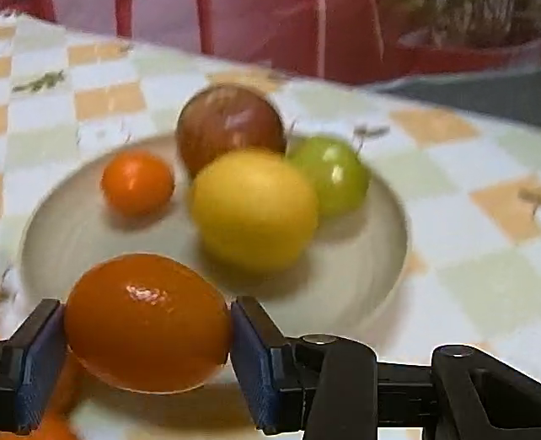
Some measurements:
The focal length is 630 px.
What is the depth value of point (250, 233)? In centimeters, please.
28.7 cm, roughly.
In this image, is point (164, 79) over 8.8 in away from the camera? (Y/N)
Y
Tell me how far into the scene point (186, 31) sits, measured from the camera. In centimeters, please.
Close to 96.1 cm.
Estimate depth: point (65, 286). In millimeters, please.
Roughly 309 mm.
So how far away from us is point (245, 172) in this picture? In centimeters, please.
Close to 29.4 cm.
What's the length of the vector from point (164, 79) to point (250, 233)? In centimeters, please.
About 26.8 cm apart.
